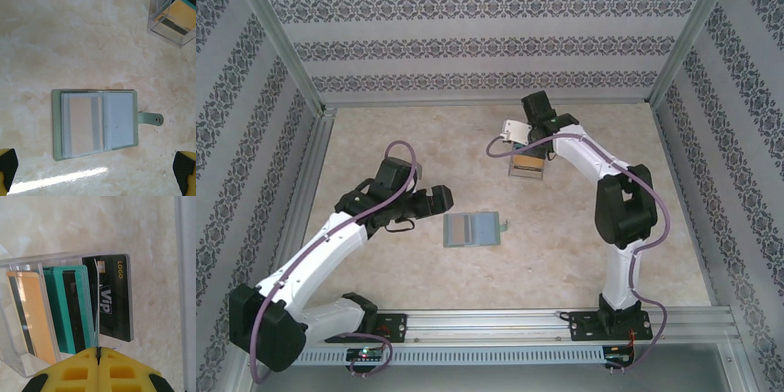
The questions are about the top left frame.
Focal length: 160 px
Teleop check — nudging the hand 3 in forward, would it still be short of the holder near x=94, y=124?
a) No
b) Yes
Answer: b
